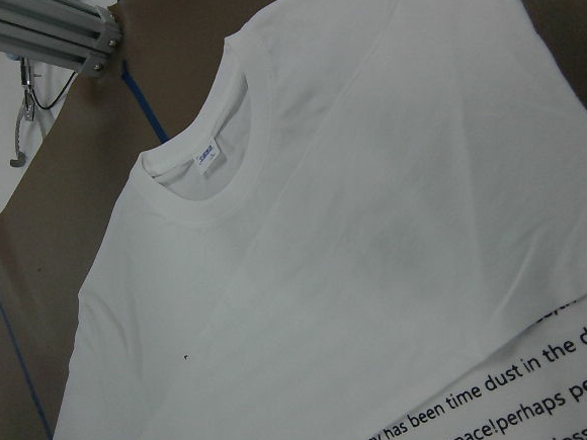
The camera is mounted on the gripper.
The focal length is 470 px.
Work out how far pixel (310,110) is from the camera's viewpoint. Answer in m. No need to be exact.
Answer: 0.37 m
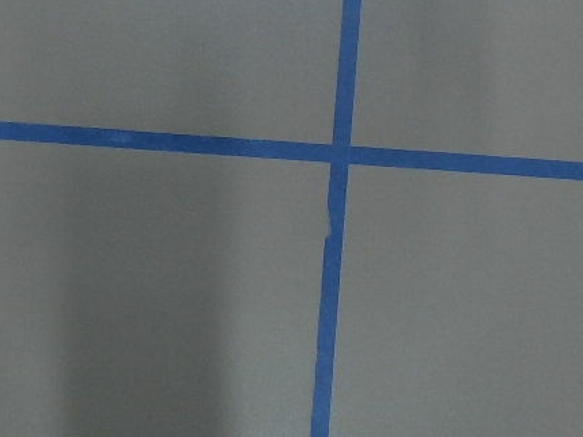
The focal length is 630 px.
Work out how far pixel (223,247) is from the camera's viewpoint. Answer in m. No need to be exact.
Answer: 0.35 m
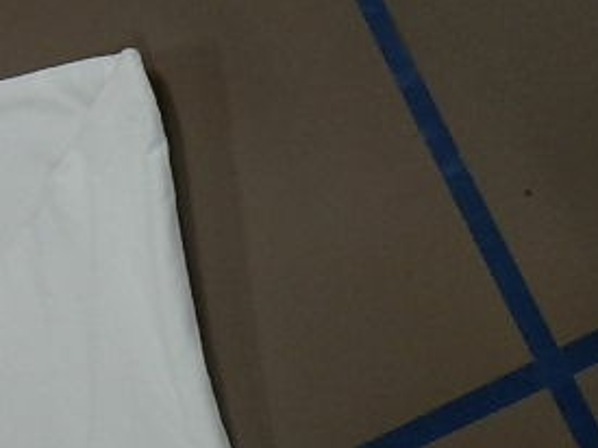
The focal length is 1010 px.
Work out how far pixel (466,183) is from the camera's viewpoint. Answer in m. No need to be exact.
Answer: 0.36 m
